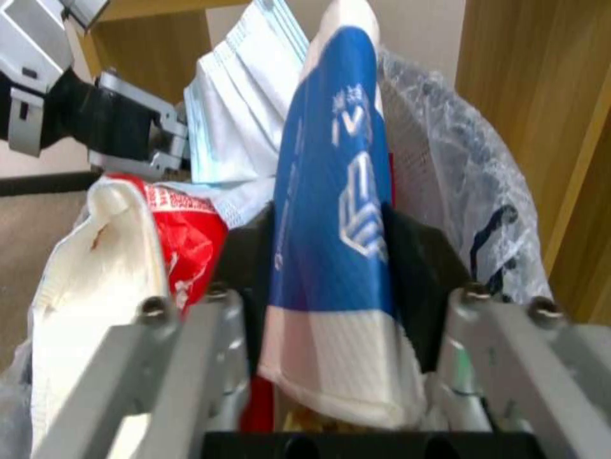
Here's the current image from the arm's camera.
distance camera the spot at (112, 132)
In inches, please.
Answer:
5.7 in
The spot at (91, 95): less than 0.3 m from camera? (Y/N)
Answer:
Y
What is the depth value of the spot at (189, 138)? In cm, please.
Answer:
17.6 cm
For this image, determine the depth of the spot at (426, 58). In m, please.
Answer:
0.756 m
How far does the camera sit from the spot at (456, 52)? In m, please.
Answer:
0.743 m
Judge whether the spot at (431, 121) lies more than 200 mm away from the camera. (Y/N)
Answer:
N
